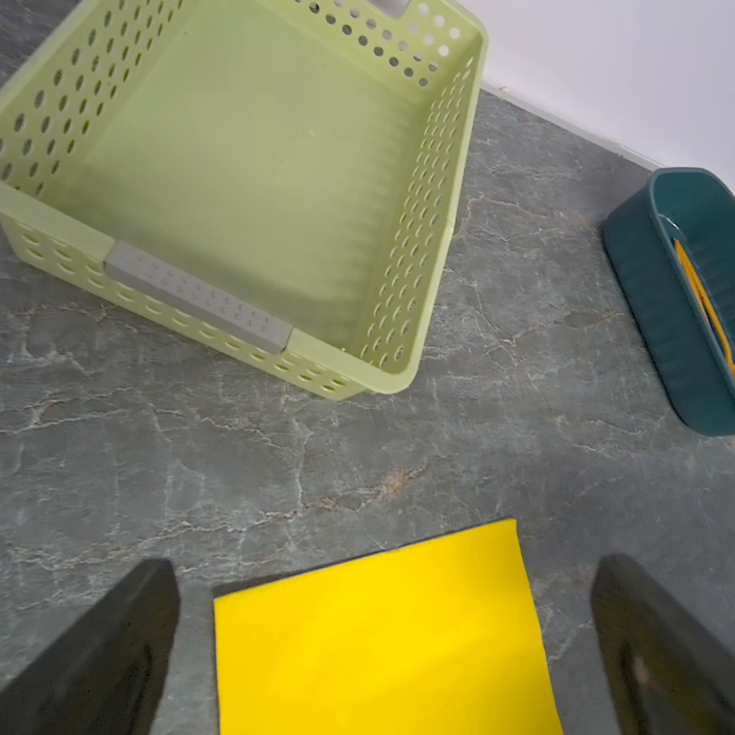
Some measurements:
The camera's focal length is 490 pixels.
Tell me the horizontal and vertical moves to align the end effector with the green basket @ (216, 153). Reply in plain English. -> Getting the TCP in line with the green basket @ (216, 153) takes 4.0 inches left and 1.2 inches up.
